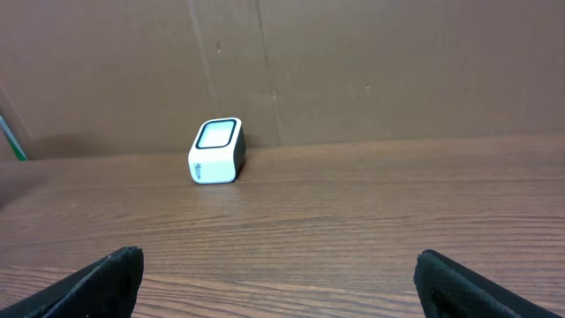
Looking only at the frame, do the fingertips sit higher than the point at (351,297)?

Yes.

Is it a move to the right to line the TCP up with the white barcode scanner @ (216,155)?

No.

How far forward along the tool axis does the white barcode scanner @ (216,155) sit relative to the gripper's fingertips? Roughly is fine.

Around 40 cm.

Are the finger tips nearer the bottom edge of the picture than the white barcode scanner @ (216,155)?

Yes.

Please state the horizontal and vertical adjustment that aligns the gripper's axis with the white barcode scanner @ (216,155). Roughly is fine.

Left 12 cm, then down 14 cm.

